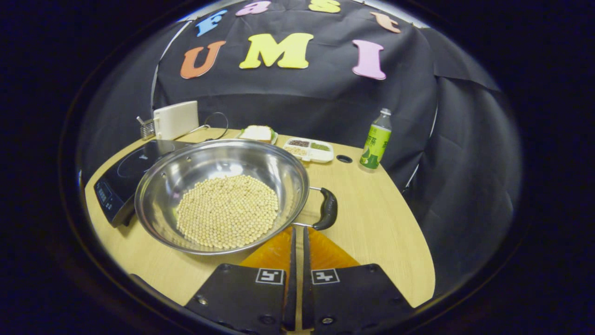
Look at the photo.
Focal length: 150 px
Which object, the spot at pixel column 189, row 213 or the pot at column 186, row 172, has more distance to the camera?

The pot at column 186, row 172 sits farther back.

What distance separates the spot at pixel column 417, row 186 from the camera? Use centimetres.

68.5 cm, roughly.

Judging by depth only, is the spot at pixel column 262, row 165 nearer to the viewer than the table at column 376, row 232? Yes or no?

no

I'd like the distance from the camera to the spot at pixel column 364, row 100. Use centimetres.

Looks like 60.8 cm.

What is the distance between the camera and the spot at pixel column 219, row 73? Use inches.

Estimated at 21.5 in.

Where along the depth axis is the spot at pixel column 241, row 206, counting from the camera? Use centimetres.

I'd say 22.1 cm.

